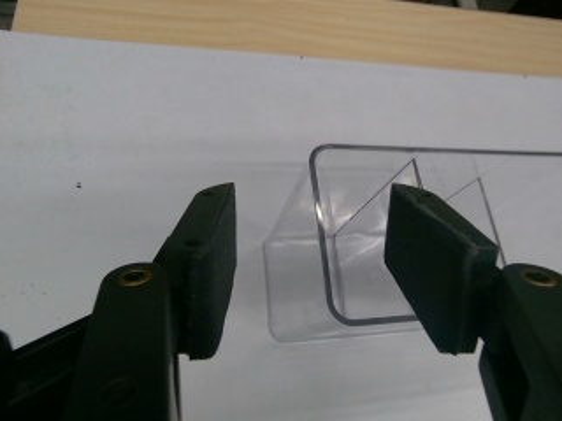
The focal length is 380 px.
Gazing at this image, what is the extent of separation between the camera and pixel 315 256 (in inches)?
8.96

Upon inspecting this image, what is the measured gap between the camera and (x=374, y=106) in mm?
279

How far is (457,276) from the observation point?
0.079 metres

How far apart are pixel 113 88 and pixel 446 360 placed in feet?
0.863

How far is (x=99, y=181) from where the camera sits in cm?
22.0

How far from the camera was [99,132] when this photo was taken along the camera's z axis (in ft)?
0.756

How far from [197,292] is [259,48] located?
0.887 feet

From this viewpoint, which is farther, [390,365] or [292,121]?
[292,121]

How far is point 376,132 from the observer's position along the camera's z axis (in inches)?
10.63

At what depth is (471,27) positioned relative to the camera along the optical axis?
0.362 meters

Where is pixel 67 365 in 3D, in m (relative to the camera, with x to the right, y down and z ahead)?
(-0.037, 0.027, 0.066)

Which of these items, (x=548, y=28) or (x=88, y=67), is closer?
(x=88, y=67)

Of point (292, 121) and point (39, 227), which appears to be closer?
point (39, 227)

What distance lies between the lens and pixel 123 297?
6.7 cm

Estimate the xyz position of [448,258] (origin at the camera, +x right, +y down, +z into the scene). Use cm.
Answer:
(3.7, 1.1, 8.2)

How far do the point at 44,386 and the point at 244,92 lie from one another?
229 mm

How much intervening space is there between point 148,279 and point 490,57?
1.280 ft

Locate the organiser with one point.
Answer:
(520, 188)
